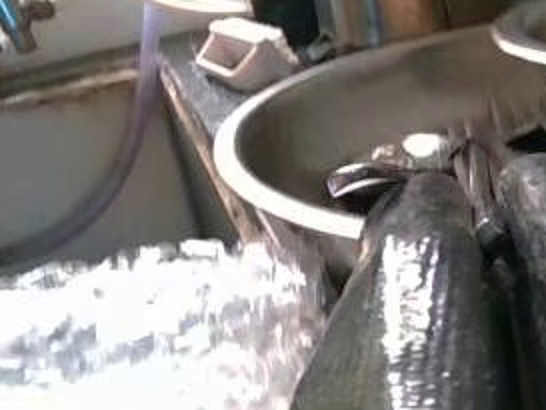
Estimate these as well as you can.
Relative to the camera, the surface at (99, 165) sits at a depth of 0.560 m.
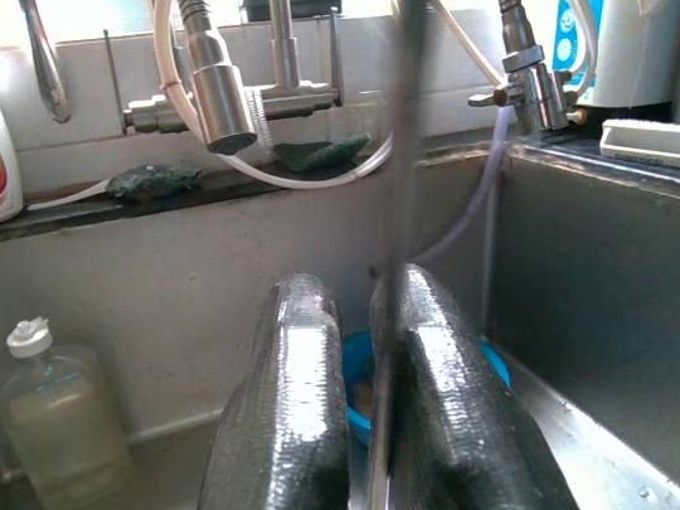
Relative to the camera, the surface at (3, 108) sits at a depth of 0.394 m.
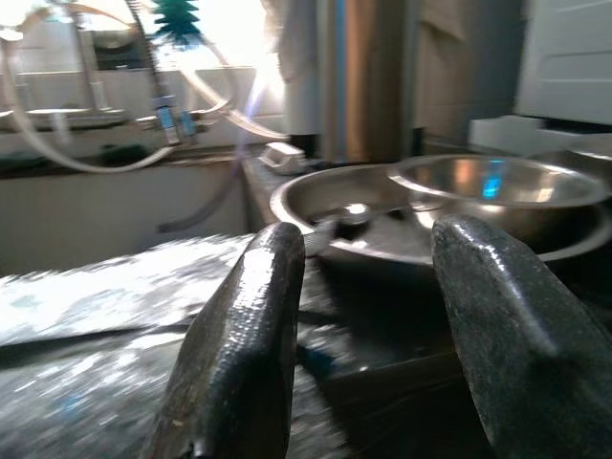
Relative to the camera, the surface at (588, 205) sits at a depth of 0.191 m.
